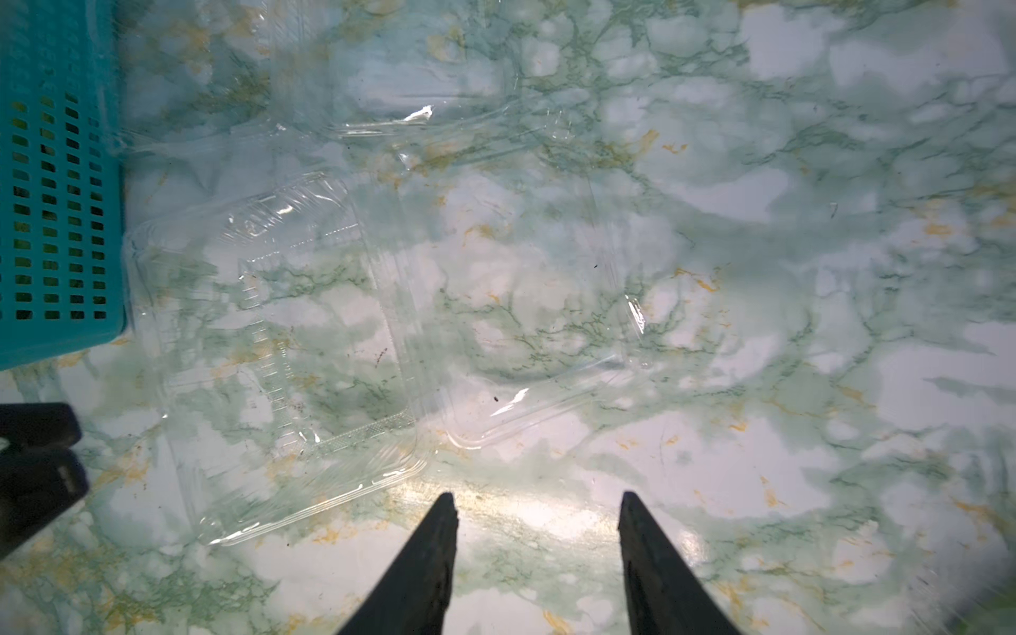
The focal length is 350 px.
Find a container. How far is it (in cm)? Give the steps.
Pixel: (266, 327)
Edges: (234, 203), (322, 509)
Size in the image = sqrt((322 - 234)^2 + (509 - 203)^2) = 318 px
Actual size ≈ 21.8 cm
Distance from the camera = focal length * actual size / size in the image = 350 * 21.8 / 318 = 24.0 cm
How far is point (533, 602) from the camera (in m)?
0.22
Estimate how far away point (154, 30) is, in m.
0.28
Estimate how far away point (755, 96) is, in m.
0.21
